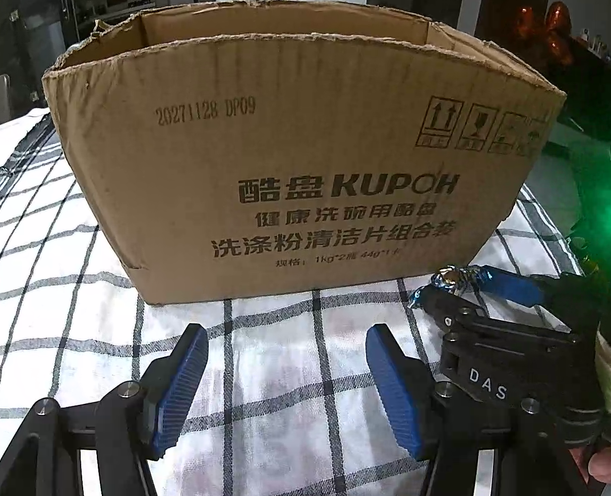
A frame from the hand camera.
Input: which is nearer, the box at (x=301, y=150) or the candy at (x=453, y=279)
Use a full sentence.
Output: Of the two, the box at (x=301, y=150) and the candy at (x=453, y=279), the one nearest the camera is the box.
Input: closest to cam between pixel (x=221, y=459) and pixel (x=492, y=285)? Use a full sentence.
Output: Of pixel (x=221, y=459) and pixel (x=492, y=285), the one in front from the camera's view is pixel (x=221, y=459).
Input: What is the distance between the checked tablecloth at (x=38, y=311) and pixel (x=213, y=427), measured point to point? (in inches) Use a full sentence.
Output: A string stretched from the checked tablecloth at (x=38, y=311) to pixel (x=213, y=427) would measure 6.2 inches.
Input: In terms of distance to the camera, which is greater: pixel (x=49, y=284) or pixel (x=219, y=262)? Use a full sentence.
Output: From the camera's viewpoint, the farther of pixel (x=49, y=284) and pixel (x=219, y=262) is pixel (x=49, y=284).
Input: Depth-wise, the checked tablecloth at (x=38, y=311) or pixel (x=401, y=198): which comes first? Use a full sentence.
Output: Comparing how far the checked tablecloth at (x=38, y=311) and pixel (x=401, y=198) are from the camera, the nearer is pixel (x=401, y=198).
